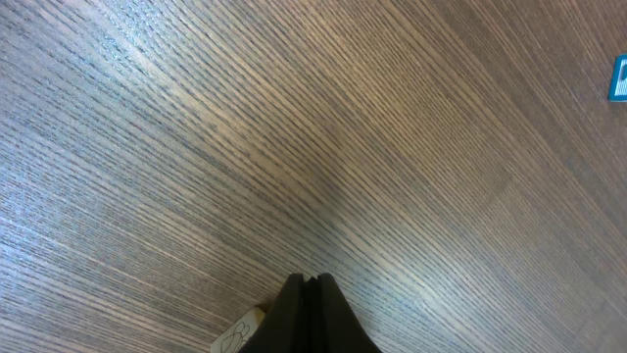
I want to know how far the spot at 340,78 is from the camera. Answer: 149 mm
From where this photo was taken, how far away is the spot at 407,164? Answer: 171 mm
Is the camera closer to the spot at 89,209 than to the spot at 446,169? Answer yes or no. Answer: yes
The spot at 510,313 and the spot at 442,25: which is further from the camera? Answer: the spot at 510,313
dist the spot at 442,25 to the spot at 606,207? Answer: 196 mm
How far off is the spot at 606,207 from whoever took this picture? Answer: 233 mm
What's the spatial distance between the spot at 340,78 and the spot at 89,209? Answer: 121 mm
